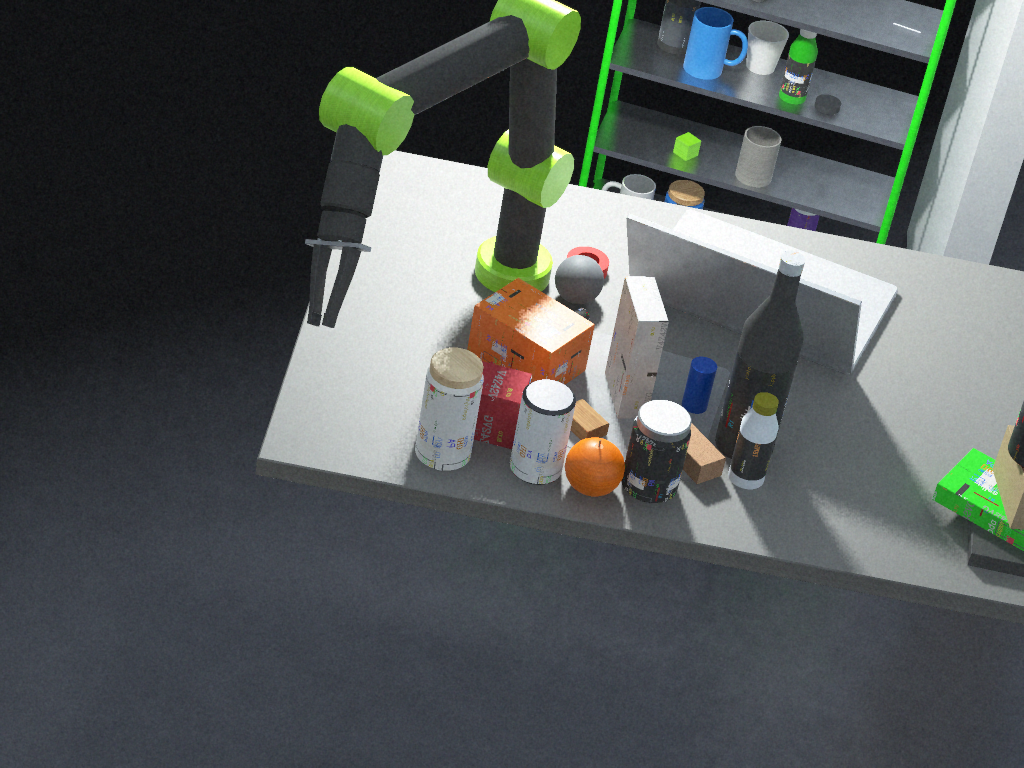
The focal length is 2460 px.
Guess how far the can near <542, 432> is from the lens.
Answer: I'd estimate 2.99 m.
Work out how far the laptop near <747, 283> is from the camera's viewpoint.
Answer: Approximately 3.20 m.
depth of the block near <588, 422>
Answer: I'd estimate 3.12 m.
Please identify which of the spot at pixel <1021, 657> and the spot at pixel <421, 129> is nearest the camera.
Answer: The closer one is the spot at pixel <1021, 657>.
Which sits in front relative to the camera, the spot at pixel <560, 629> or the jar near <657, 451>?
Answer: The jar near <657, 451> sits closer.
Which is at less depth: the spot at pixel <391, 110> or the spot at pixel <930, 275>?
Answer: The spot at pixel <391, 110> is nearer.
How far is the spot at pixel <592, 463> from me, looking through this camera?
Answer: I'd say 3.00 m.
